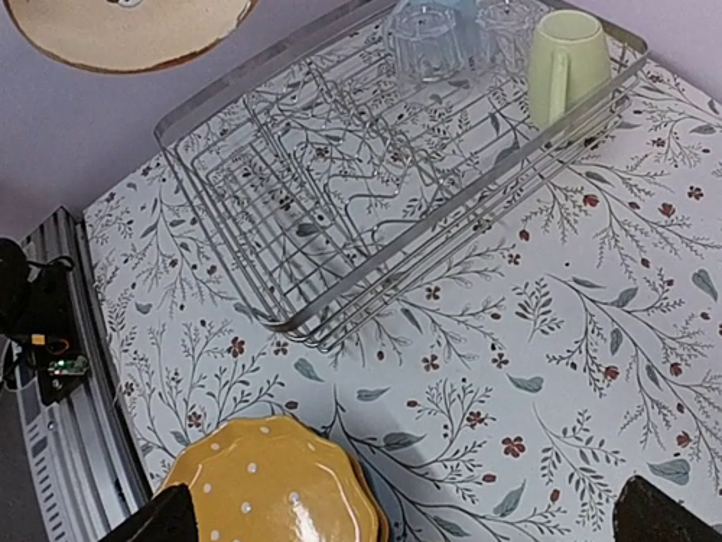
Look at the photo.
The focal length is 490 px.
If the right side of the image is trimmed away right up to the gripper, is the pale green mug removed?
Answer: yes
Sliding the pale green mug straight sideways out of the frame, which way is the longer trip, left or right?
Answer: left
